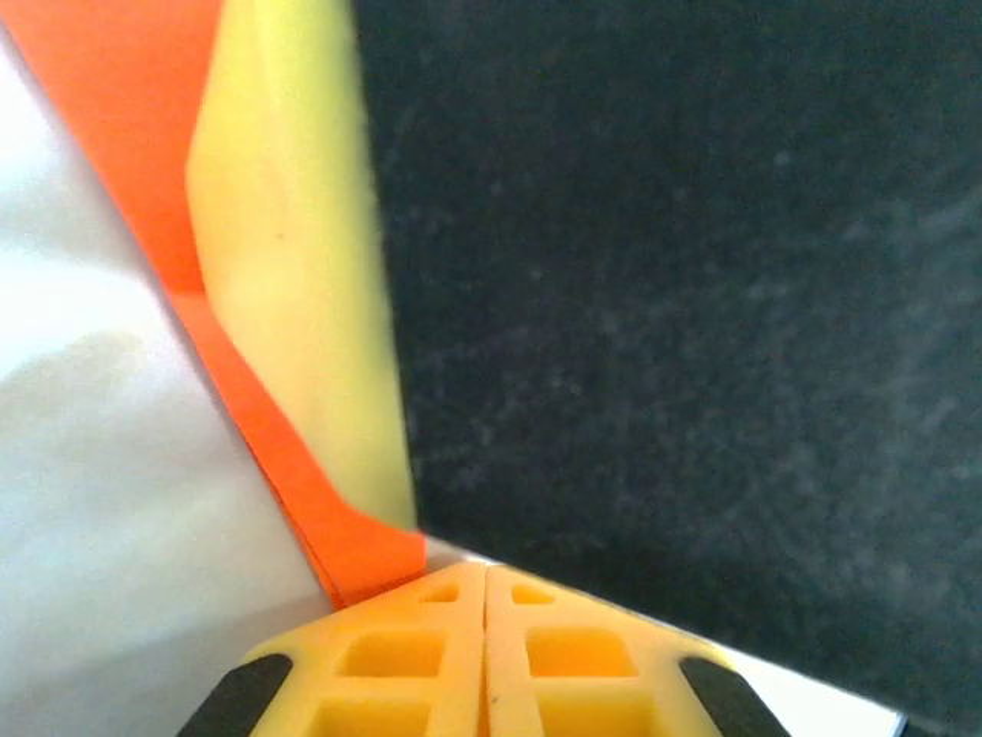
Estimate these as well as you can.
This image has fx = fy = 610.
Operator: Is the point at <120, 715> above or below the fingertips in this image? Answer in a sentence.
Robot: The point at <120, 715> appears below the fingertips in the image.
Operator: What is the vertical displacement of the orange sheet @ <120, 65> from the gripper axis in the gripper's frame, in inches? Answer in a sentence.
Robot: Looking through the wrist camera, the vertical separation between the gripper's forward line and the orange sheet @ <120, 65> is 2.9 inches up.
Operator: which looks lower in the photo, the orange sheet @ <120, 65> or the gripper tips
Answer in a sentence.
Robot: The gripper tips are lower in the photo.
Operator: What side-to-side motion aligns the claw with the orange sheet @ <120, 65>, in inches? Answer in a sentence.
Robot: The sideways correction needed to align the end effector with the orange sheet @ <120, 65> is 1.4 inches left.
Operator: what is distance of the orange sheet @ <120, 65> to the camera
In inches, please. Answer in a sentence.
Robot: The orange sheet @ <120, 65> lies at roughly 2.3 inches from the camera.
